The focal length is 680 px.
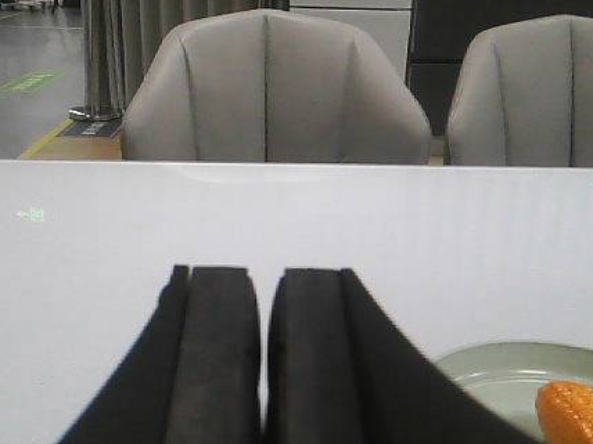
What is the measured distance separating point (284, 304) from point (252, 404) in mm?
25

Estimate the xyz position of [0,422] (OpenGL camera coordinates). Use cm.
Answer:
(-17.5, -11.8, -41.1)

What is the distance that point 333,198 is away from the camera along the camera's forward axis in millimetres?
770

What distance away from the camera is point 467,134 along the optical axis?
1.08m

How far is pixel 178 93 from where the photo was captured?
3.494 ft

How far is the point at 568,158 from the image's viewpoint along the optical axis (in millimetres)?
1203

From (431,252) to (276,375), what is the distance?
568 mm

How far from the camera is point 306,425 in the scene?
85 millimetres

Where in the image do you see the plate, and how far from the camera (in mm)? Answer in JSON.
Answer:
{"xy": [502, 375], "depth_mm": 447}

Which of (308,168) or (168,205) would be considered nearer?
(168,205)

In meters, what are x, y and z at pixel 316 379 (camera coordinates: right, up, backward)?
(0.003, -0.021, -0.092)

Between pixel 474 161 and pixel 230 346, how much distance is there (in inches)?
41.53

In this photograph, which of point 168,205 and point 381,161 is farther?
point 381,161

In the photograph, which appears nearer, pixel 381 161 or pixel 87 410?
pixel 87 410

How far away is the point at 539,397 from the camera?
39.0cm

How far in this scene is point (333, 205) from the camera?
0.75 meters

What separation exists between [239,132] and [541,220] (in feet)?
1.84

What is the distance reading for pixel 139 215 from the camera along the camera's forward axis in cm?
70.9
